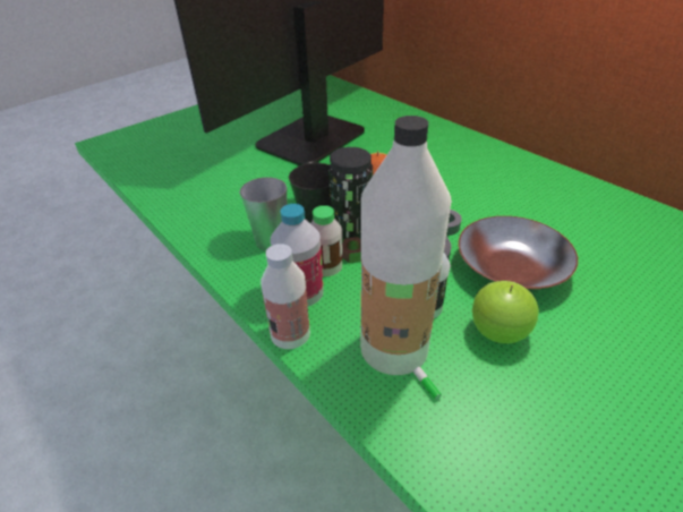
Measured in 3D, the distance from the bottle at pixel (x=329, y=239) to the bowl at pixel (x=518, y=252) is 30.8 centimetres.
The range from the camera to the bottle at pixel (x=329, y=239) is 68.3 centimetres.
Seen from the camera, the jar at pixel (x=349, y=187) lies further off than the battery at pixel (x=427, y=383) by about 15.9 centimetres.
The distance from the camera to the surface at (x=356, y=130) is 109.0 centimetres.
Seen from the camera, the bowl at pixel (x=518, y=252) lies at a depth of 75.5 centimetres.
